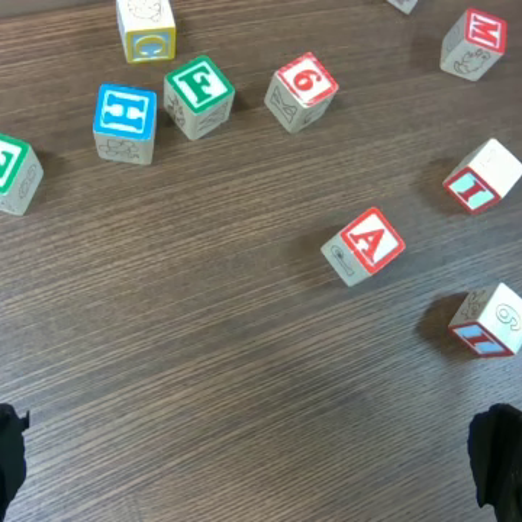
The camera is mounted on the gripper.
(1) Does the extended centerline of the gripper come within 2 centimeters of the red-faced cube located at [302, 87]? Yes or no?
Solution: no
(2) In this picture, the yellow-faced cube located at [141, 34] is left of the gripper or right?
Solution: left
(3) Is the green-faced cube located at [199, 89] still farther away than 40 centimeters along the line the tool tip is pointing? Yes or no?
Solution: no
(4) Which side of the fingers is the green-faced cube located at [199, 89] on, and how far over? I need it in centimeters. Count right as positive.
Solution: -3.1
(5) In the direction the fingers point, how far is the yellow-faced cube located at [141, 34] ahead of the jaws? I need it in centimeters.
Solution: 22.5
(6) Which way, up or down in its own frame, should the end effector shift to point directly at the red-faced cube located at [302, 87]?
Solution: up
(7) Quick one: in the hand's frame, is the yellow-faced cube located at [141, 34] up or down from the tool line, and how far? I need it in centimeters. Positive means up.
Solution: 7.1
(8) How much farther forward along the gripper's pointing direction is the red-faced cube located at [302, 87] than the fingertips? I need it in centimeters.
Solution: 21.8
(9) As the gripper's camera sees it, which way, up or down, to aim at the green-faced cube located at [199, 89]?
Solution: up
